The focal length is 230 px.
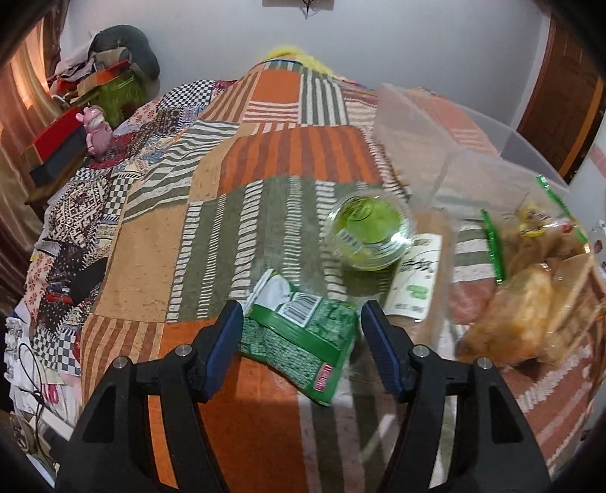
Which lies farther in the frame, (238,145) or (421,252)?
(238,145)

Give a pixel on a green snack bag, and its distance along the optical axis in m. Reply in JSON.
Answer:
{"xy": [299, 334], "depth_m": 0.113}

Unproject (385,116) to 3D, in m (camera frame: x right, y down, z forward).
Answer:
(0.092, -0.146, 0.223)

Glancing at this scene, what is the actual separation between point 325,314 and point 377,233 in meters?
0.058

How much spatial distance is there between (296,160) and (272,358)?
0.594ft

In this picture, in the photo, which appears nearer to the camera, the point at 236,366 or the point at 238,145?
the point at 236,366

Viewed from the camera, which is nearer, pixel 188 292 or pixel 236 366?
pixel 236 366

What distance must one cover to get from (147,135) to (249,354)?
31.40 inches

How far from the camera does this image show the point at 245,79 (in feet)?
1.683

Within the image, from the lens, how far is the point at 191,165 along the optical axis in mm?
250

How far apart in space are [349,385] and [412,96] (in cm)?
30.0

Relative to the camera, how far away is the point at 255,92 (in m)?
0.473

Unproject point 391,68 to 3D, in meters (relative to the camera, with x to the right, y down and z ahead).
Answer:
(0.583, -1.181, 1.145)

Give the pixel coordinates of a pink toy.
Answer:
(97,127)

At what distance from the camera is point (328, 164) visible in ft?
0.737

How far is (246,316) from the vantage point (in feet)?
0.404

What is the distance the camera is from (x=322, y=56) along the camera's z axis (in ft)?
3.598

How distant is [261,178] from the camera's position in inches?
8.18

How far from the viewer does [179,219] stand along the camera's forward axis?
0.692ft
